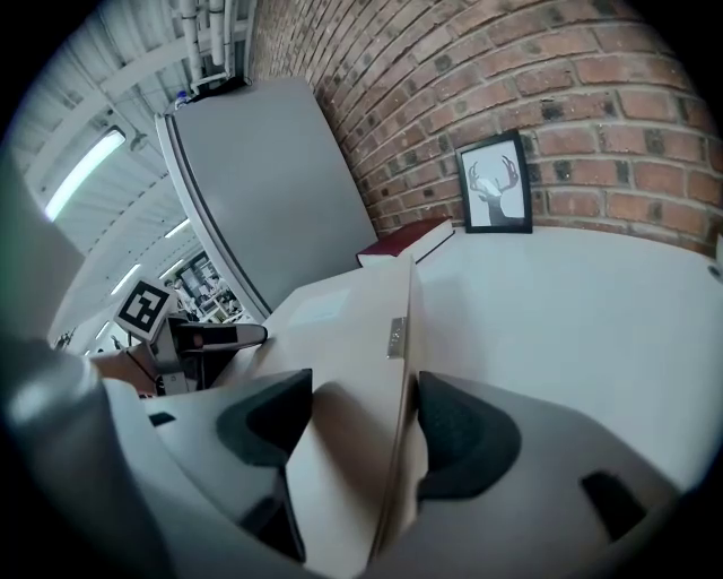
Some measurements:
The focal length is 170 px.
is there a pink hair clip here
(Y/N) N
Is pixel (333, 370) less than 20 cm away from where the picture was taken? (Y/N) Y
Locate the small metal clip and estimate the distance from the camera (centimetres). (395, 336), 11 cm
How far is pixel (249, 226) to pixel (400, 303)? 52 cm
